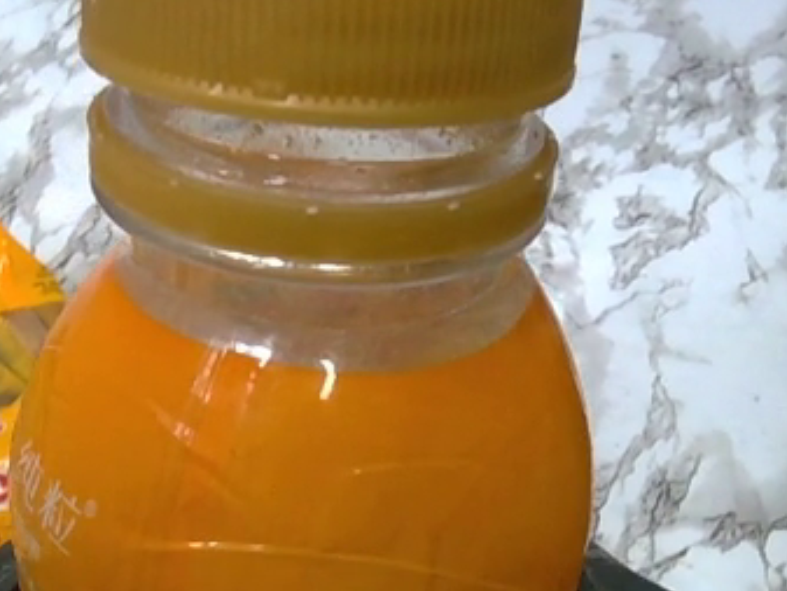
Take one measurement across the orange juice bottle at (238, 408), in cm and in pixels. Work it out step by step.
Physical span: about 5.5 cm
Opposite edges: (24, 408), (584, 408)
Span in the image = 584 - 24 = 560 px
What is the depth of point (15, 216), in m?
0.440
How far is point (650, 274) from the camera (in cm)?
42.5
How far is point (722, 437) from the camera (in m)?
0.371
